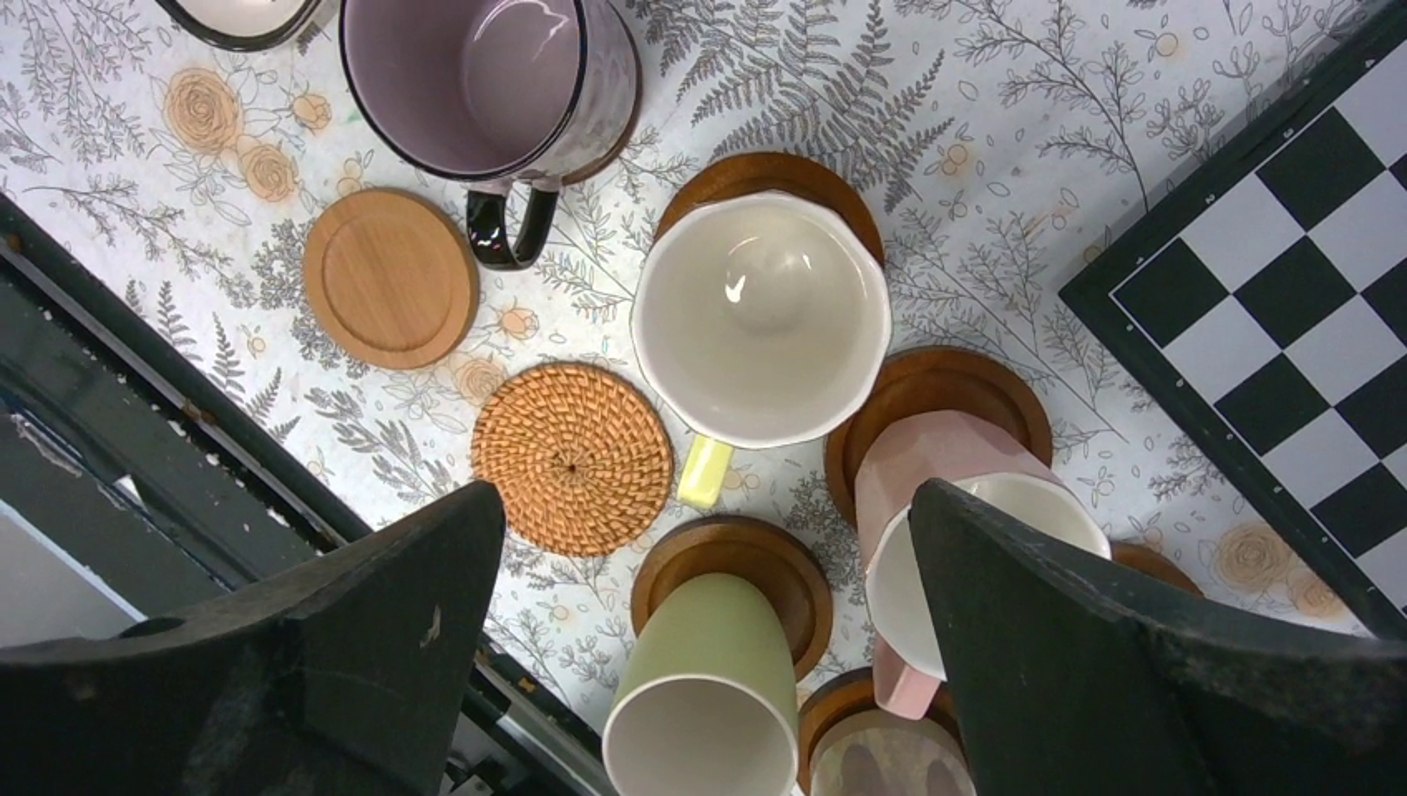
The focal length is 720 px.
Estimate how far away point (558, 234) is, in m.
0.350
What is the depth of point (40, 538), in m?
0.427
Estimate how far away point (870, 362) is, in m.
0.231
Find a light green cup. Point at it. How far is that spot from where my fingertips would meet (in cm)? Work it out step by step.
Where the fingertips would meet: at (706, 494), depth ≈ 14.9 cm
Light green cup: at (701, 725), depth ≈ 32.7 cm
Forward = object depth − fingertip depth = 32.7 − 14.9 = 17.8 cm
Right of the fingertips ≈ -0.3 cm
Down from the fingertips ≈ 12.8 cm
Straight-line distance = √(forward² + right² + down²) = √(17.8² + (-0.3)² + 12.8²) = 21.9 cm
